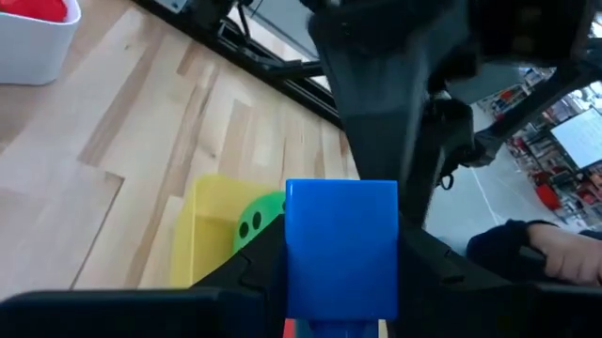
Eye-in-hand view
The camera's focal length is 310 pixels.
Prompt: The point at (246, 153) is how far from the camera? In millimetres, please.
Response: approximately 421 mm

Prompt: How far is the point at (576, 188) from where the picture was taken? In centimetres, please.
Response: approximately 362.3 cm

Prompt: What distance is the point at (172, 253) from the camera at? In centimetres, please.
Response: approximately 28.9 cm

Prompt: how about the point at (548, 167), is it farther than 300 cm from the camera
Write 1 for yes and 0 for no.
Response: 1

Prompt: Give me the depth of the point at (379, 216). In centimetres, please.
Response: approximately 8.3 cm

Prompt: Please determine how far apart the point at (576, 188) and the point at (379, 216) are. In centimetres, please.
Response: approximately 481.2 cm

